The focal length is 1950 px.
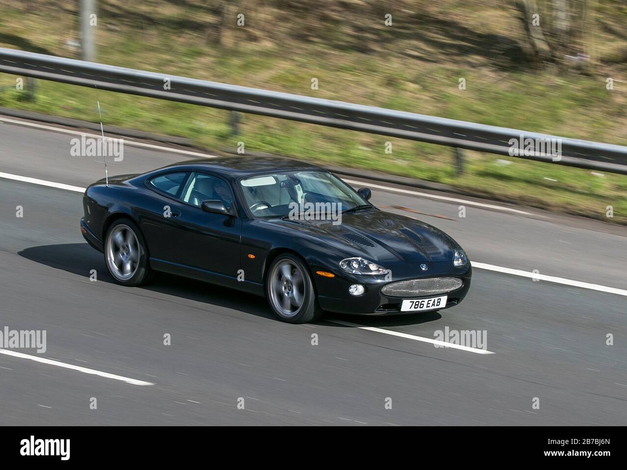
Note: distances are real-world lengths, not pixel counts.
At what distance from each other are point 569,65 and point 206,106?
9.77 metres

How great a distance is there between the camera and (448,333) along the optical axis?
18.2 meters

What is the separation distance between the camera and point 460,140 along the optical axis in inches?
1207

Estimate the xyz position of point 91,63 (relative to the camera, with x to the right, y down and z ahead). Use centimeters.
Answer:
(-410, -318, 3610)

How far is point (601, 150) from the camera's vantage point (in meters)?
28.7

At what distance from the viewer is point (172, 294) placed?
20.2 m

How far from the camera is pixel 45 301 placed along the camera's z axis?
19.3 m

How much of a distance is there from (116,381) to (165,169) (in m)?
5.89

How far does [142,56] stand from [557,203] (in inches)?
682

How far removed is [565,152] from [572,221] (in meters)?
2.14

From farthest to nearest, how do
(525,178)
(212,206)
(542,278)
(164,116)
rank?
(164,116) > (525,178) > (542,278) > (212,206)

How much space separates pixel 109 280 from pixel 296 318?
11.8 feet

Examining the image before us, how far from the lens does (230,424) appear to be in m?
13.7

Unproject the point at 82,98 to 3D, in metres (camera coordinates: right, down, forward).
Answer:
(-4.49, -2.66, 37.91)

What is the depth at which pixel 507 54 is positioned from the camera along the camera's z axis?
42.9 m

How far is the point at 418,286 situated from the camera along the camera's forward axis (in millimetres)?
17843

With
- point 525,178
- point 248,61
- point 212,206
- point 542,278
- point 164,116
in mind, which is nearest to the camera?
point 212,206

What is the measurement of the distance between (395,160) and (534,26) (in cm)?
947

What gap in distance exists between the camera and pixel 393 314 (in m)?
19.2

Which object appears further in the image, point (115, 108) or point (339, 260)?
point (115, 108)

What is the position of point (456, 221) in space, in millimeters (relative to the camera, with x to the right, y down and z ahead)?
(1964, -179, 26780)

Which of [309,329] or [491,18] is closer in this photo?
[309,329]

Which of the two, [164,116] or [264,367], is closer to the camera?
[264,367]
